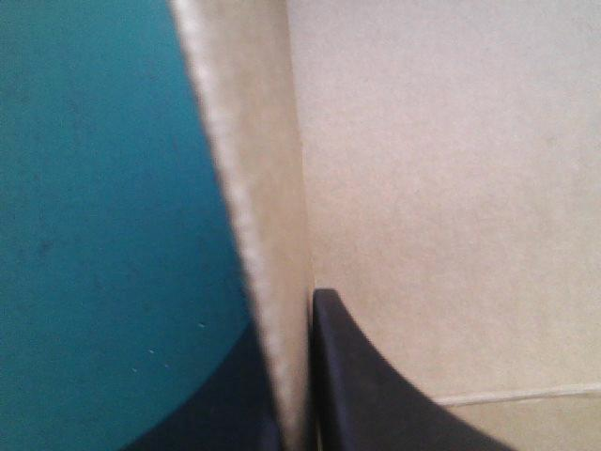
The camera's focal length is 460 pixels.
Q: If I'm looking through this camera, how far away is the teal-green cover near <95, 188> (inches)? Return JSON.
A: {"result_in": 9.3}
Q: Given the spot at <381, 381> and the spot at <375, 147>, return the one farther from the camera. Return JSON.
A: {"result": "spot at <375, 147>"}
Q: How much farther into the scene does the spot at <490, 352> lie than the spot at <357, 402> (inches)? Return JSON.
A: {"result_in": 6.0}
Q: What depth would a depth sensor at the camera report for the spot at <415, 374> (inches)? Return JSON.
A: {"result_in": 8.8}
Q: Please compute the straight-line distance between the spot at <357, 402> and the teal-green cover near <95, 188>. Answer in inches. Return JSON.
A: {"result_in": 8.0}
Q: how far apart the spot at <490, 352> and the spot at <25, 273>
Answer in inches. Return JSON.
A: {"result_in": 9.2}
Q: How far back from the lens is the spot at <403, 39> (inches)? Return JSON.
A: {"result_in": 8.4}
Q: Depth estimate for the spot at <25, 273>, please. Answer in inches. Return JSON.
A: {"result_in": 9.6}
